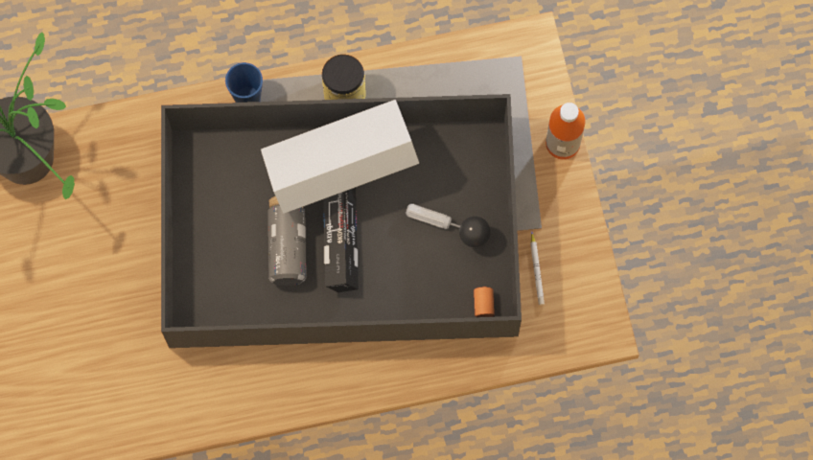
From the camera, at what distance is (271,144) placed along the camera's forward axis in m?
3.842

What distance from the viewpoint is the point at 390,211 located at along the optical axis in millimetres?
3806

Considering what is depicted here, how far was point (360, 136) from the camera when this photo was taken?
12.137 ft

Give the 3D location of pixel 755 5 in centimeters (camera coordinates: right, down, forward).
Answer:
(78.9, -50.8, 492.3)

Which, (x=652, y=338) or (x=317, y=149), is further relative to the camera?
(x=652, y=338)

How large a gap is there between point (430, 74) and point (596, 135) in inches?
40.55

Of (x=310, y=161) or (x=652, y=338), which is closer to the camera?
(x=310, y=161)

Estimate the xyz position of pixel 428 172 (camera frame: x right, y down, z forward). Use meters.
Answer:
(0.038, -0.100, 3.826)

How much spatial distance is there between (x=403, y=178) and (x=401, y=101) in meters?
0.155

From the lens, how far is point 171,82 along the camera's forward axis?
4876mm

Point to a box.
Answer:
(339, 156)

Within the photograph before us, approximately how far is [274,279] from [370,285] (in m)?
0.170

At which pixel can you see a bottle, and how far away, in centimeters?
(565, 131), 371.6 centimeters

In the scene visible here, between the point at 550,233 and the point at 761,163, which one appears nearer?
the point at 550,233

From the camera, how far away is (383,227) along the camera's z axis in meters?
3.798

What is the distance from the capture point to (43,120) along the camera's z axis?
3729 millimetres

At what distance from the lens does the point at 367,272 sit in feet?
12.385

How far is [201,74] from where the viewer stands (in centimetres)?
488.2

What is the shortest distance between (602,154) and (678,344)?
0.457 metres
